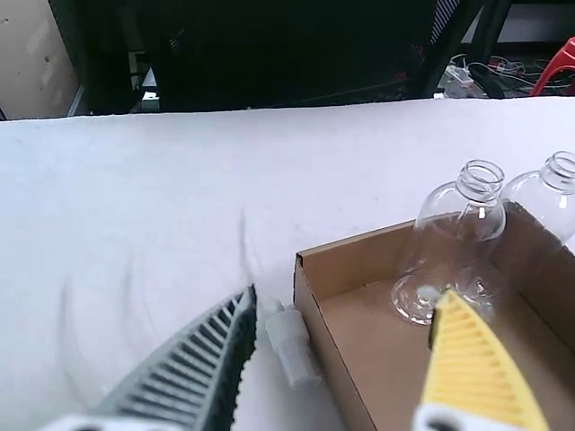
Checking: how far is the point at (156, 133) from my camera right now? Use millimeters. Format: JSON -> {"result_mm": 370}
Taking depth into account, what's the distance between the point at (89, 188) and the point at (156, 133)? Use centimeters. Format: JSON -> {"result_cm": 8.1}
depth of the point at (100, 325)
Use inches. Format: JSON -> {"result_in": 9.7}
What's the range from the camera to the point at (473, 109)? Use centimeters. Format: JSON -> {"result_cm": 40.0}
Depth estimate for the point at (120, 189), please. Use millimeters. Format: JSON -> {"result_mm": 322}
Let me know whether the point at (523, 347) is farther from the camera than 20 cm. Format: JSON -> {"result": true}
